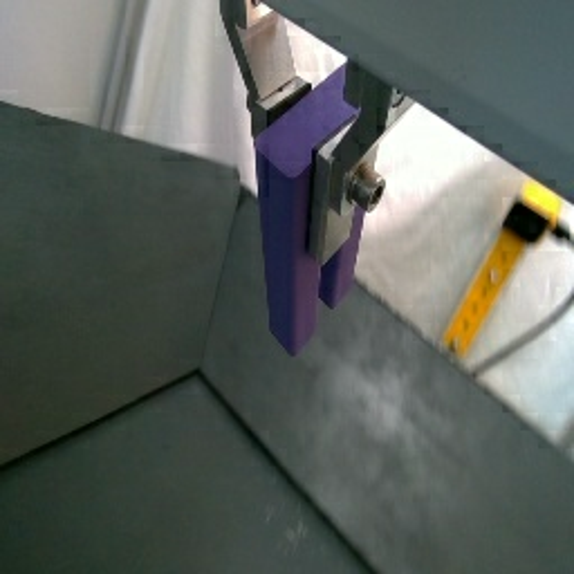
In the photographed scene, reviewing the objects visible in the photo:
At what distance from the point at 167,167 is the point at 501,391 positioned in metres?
0.495

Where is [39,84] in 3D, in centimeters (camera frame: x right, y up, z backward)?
(-46.3, 29.6, -66.7)

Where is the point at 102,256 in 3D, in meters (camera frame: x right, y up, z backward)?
(-0.169, 0.023, -0.332)

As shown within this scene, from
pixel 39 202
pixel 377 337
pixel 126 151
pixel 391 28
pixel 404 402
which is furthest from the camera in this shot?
pixel 377 337

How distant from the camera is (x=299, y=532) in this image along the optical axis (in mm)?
340

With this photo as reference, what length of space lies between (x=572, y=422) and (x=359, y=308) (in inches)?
11.62

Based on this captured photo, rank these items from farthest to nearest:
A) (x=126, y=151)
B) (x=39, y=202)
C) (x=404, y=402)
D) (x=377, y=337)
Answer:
(x=377, y=337) > (x=404, y=402) > (x=126, y=151) > (x=39, y=202)

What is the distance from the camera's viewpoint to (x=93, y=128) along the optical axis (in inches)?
13.27

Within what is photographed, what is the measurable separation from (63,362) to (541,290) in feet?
1.787

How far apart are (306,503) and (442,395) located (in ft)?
0.594

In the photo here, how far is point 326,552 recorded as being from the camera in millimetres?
339

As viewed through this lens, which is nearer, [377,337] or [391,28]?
[391,28]

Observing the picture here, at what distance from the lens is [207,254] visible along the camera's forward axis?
0.463m

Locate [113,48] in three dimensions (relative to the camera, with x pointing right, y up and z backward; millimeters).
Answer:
(-357, 386, -742)

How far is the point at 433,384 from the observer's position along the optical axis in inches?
16.08

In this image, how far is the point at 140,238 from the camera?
1.217 feet

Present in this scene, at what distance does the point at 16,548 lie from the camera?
22.7 cm

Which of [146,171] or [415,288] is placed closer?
[146,171]

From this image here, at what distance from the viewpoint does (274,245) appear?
129mm

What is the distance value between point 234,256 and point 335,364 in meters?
0.180

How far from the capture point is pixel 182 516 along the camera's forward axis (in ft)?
0.970

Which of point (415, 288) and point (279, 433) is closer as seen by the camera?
point (279, 433)

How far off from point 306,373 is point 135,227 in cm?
22.7
